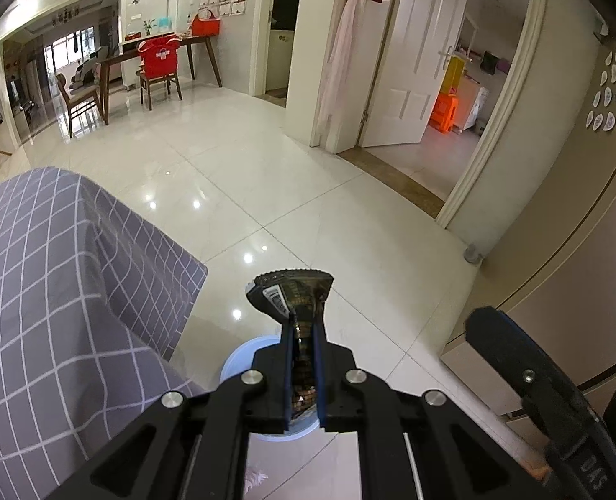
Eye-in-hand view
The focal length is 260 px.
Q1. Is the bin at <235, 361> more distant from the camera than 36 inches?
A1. no

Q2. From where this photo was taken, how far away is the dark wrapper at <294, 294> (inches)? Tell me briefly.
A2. Somewhere near 4.8 inches.

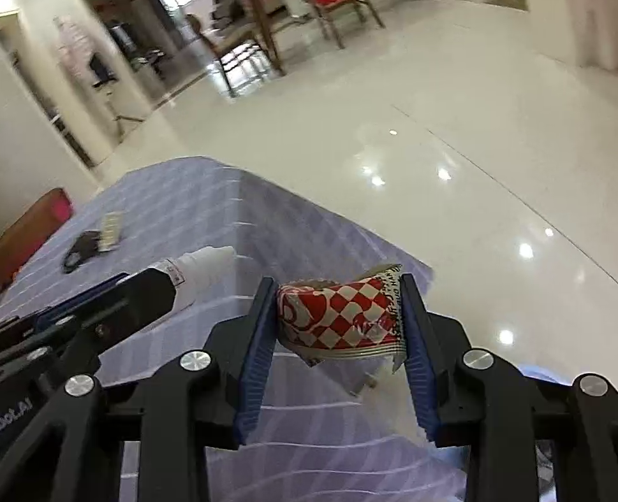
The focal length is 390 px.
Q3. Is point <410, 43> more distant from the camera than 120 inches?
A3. no

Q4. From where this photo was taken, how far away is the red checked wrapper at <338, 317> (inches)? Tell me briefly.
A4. Somewhere near 4.4 inches.

